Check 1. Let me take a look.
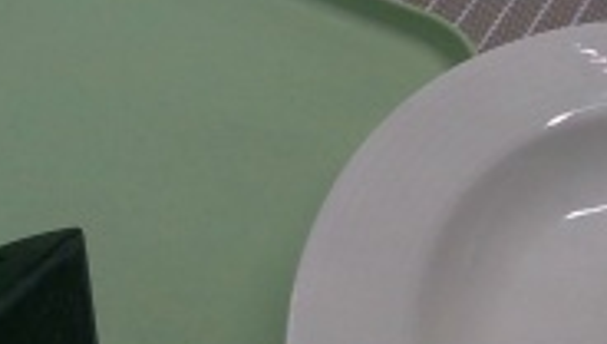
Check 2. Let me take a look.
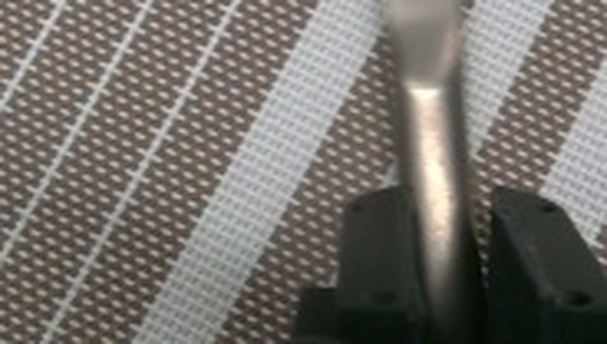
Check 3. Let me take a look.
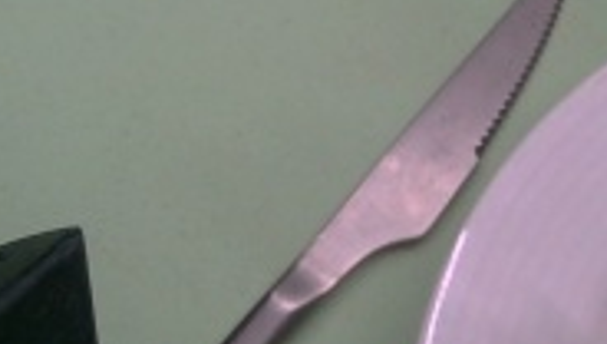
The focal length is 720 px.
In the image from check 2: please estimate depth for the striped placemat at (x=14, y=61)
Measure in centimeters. 12.3 centimeters.
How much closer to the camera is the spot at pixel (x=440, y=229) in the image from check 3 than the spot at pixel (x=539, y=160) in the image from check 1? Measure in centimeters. 3.2 centimeters.
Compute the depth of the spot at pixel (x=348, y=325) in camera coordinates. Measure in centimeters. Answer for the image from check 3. 16.9 centimeters.
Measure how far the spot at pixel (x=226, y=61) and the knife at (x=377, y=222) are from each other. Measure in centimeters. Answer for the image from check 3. 6.7 centimeters.
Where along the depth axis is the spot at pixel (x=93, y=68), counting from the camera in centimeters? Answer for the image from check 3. 21.6 centimeters.
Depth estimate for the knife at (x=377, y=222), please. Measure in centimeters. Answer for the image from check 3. 17.7 centimeters.
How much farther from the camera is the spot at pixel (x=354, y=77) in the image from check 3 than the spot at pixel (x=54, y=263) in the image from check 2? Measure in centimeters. 8.1 centimeters.
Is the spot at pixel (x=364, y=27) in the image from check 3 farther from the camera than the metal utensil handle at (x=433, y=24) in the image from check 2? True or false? True.
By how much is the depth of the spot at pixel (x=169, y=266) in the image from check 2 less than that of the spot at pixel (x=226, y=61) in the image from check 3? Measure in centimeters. 9.3 centimeters.
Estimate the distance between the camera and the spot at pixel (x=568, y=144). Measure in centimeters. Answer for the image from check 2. 11.0 centimeters.
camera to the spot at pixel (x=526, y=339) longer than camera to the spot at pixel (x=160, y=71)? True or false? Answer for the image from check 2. False.
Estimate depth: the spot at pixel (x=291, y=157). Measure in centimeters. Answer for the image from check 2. 11.5 centimeters.
